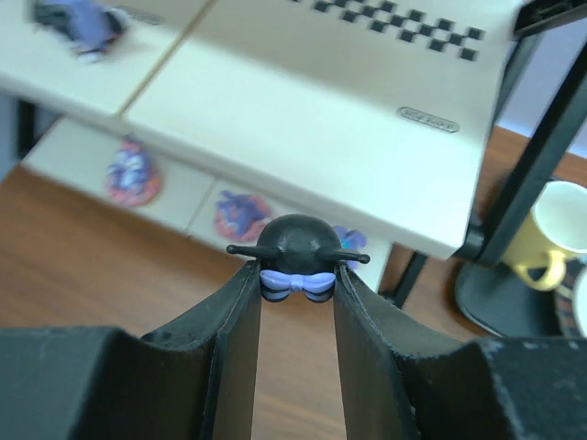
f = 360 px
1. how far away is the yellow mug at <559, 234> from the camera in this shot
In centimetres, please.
37.5 centimetres
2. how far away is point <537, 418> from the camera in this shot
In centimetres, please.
2.9 centimetres
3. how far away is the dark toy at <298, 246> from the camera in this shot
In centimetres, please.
13.9 centimetres
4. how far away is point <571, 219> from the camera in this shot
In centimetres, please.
37.7 centimetres
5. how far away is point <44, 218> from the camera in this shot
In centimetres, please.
44.5 centimetres
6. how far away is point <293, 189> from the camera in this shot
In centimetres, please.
22.5 centimetres
